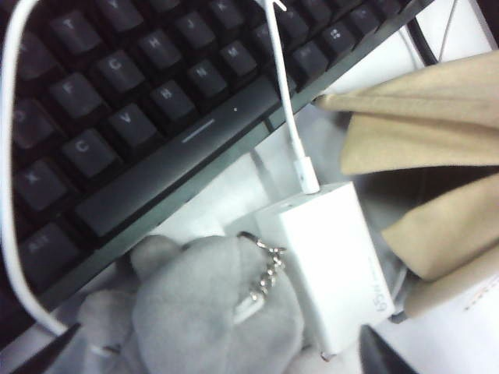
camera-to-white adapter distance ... 0.16 m
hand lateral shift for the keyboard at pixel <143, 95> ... left: 0.04 m
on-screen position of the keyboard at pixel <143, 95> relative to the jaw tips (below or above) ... above
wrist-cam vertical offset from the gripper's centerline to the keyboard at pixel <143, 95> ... up: 0.04 m
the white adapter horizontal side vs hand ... right
